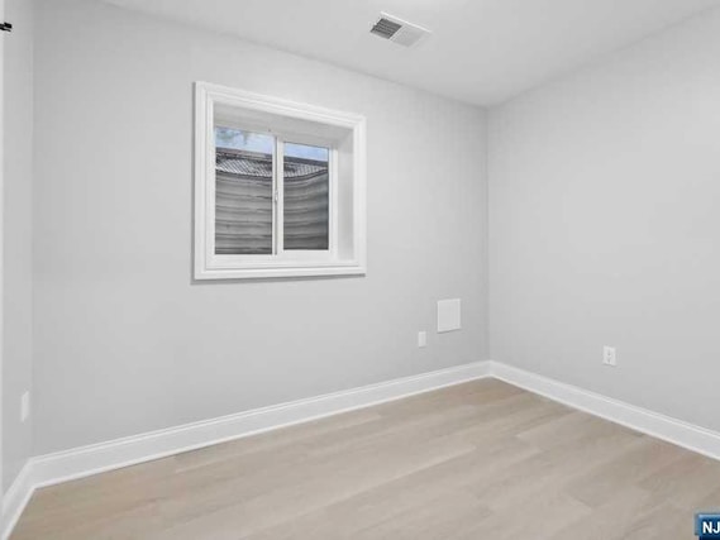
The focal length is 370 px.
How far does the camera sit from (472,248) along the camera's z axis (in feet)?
11.2

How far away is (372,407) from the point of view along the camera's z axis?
2762 mm

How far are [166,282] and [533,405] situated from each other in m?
2.70

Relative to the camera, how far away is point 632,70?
2.48 m

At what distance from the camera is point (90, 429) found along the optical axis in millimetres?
1881

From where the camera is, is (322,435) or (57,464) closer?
(57,464)

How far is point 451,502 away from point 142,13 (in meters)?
3.00

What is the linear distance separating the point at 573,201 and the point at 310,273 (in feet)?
6.73

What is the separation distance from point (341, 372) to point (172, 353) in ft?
3.77

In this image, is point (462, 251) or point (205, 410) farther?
point (462, 251)

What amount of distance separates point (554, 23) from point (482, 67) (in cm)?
57

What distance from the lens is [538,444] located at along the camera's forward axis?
2.24m

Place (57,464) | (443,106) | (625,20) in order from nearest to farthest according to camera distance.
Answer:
(57,464)
(625,20)
(443,106)

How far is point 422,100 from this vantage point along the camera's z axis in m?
3.09

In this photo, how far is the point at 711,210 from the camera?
7.02 feet

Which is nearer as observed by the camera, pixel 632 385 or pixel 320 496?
pixel 320 496

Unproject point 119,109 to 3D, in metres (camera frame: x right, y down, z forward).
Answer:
(-1.31, -0.87, 1.95)

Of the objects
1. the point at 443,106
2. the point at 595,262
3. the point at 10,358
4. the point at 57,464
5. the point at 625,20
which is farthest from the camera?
the point at 443,106

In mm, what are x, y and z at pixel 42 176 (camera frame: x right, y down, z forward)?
(-1583, -466, 1776)

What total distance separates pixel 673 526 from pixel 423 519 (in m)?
1.02

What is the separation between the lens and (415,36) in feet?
7.64

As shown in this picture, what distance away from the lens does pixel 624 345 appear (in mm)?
2545

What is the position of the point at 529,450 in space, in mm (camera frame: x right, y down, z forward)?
(978, 1049, 2164)
